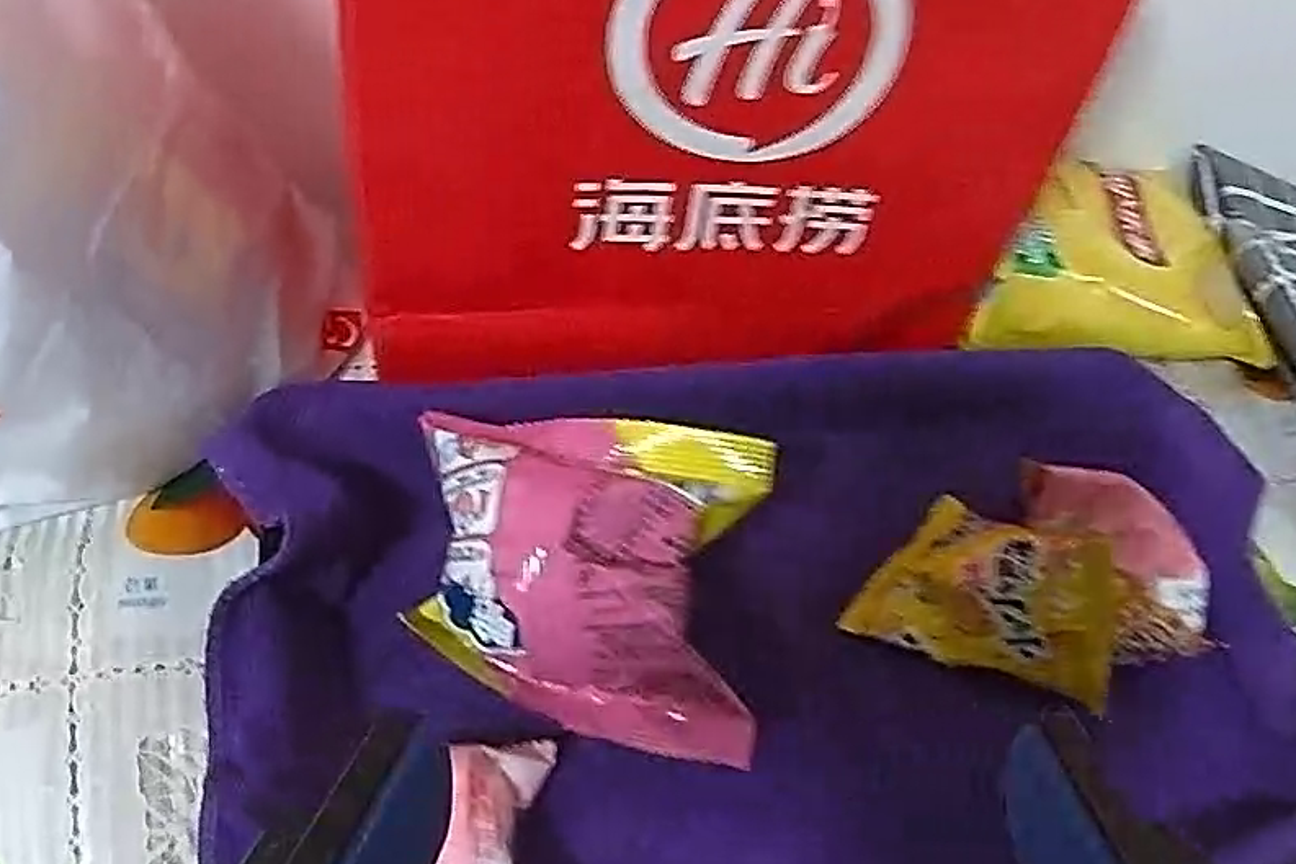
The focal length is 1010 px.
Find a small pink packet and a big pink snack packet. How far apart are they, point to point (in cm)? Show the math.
Small pink packet: pixel (476, 856), depth: about 23.2 cm
Big pink snack packet: pixel (582, 595), depth: about 25.3 cm
Offset in the image plane: about 6.9 cm
Depth offset = 25.3 - 23.2 = 2.1 cm
Total distance = sqrt(offset in the image plane^2 + depth offset^2) = sqrt(6.9^2 + 2.1^2) = 7.2 cm
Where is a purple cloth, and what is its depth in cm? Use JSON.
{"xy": [829, 856], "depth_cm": 27.6}
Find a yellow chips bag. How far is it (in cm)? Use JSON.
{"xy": [1123, 268], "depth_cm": 41.9}
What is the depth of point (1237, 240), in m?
0.441
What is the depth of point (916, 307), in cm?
35.8
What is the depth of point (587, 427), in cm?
28.6
